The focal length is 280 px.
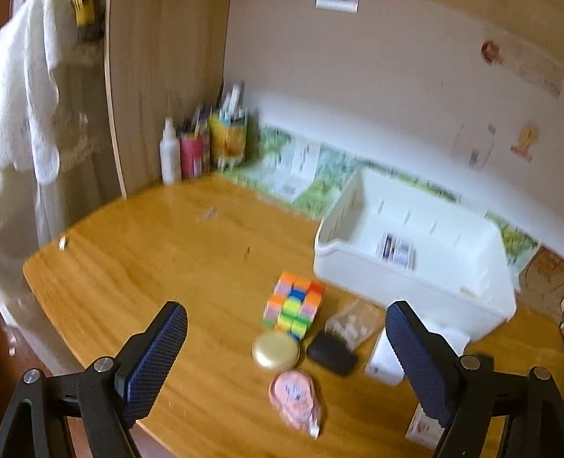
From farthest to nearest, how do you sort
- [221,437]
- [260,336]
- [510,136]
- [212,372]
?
[510,136] > [260,336] > [212,372] > [221,437]

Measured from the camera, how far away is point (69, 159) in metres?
0.413

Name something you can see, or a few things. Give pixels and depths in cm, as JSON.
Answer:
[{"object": "wooden desk", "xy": [153, 251], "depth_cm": 41.9}, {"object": "round gold tin", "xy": [276, 349], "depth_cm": 30.6}, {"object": "black oval case", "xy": [331, 356], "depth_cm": 29.9}]

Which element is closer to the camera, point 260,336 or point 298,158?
point 260,336

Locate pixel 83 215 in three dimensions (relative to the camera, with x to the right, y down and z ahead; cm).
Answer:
(-44.1, -3.0, 51.9)

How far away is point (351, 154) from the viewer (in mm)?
553

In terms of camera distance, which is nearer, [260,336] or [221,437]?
[221,437]

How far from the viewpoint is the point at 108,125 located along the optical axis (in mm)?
454

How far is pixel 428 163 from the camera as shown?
478 millimetres

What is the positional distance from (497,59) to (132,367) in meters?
0.572

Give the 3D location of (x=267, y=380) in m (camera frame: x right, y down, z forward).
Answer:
(-0.017, 0.172, 0.290)

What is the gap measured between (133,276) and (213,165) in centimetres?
33.7

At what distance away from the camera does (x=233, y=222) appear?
49.7cm

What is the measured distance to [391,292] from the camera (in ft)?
1.186

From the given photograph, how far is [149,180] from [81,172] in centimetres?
15.4

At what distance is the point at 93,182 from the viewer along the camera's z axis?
0.507 m

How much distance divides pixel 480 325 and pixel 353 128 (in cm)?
42.0

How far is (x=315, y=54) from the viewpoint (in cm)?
47.4
